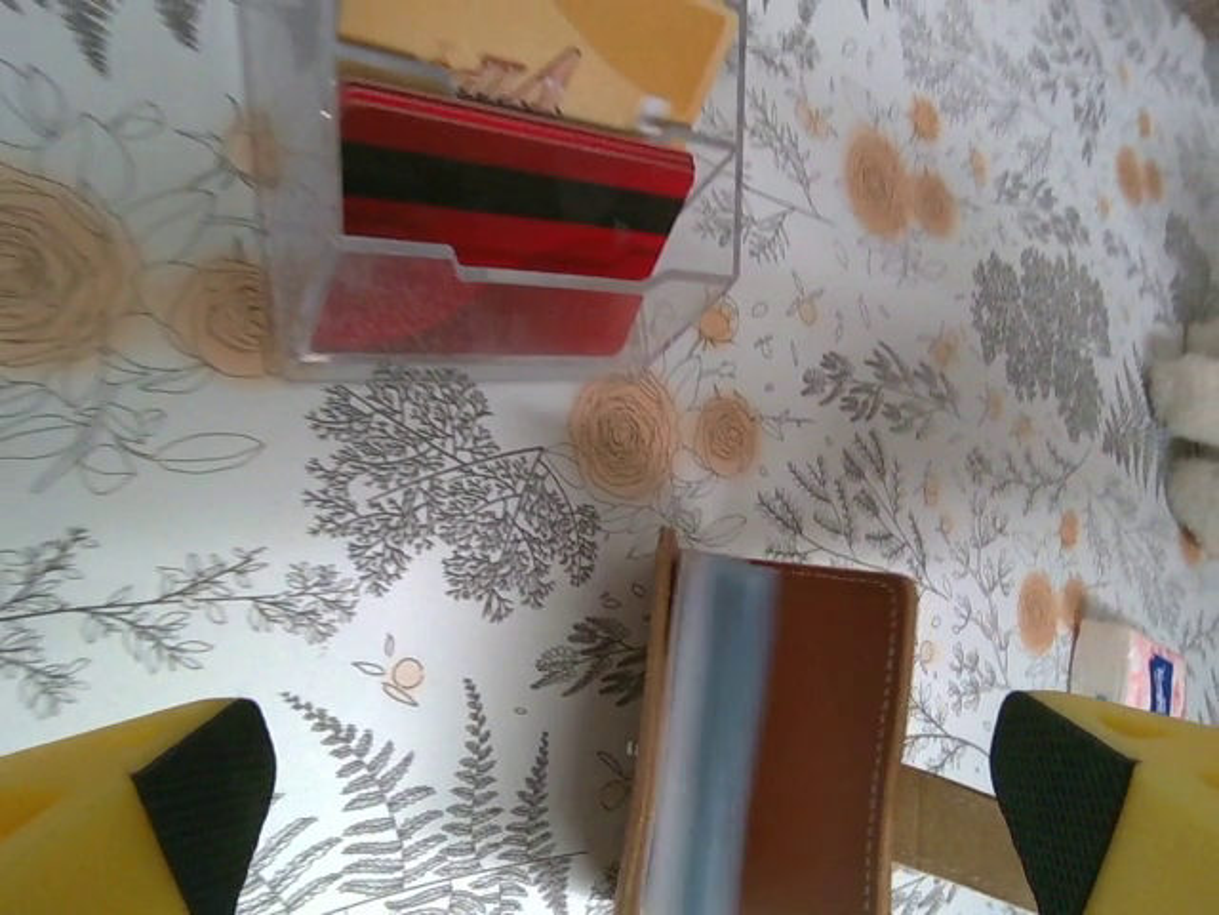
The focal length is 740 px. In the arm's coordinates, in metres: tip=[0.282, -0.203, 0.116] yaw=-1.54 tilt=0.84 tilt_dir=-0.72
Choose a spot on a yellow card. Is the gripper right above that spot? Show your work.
Yellow card: at (541, 46)
Where the gripper would land: (368, 650)
Gap right in the image ≈ 0.018 m
Gap up in the image ≈ 0.132 m
Image right, in the arm's axes = (cos(yaw), sin(yaw)) = (cos(-1.54), sin(-1.54)) = (0.031, -1.000)
Image up, in the arm's axes = (-sin(yaw), cos(yaw)) = (1.000, 0.031)
Move = gap right * image right + gap up * image up = 0.018 * (0.031, -1.000) + 0.132 * (1.000, 0.031) = (0.133, -0.014) m
Target = tip + move = (0.282, -0.203) + (0.133, -0.014) = (0.415, -0.217) m
Length of the move = sqrt(0.133^2 + (-0.014)^2) = 0.134 m
Lined up (within 0.02 m)? 0.134 >= 0.02, so no
